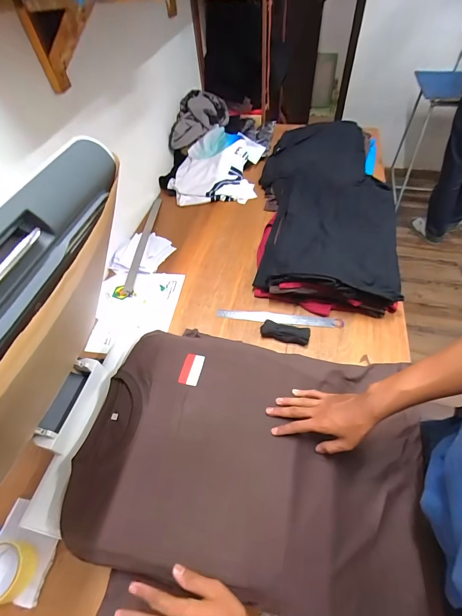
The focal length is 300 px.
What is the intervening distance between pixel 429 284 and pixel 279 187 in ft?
4.331

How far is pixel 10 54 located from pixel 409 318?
6.460 feet

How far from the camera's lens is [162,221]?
1123 mm

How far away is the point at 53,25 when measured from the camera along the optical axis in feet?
1.927

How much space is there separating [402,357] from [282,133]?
3.876ft

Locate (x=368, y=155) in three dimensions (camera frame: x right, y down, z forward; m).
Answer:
(0.606, -0.674, 1.348)

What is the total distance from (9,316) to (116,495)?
39.9 centimetres

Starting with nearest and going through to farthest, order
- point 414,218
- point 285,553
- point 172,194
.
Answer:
point 285,553 → point 172,194 → point 414,218

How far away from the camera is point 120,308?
2.903ft

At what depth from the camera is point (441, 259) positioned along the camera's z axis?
2036 millimetres

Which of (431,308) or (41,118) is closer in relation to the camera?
(41,118)

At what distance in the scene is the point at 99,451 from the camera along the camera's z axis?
0.564 meters

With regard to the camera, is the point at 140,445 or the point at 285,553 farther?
the point at 140,445

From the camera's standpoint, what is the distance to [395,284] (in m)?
0.807

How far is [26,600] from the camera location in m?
0.523

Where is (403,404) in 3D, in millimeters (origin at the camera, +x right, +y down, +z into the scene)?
(266, 148, 470)

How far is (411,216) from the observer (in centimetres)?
231.2

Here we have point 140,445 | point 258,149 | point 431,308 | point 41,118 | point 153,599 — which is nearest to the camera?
point 153,599

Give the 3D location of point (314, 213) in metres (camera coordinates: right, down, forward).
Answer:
(0.270, -0.304, 0.986)

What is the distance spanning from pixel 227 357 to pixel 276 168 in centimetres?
89.8

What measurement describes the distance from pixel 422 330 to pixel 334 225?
1117 millimetres

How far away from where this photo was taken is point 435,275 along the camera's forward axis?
192.4 cm
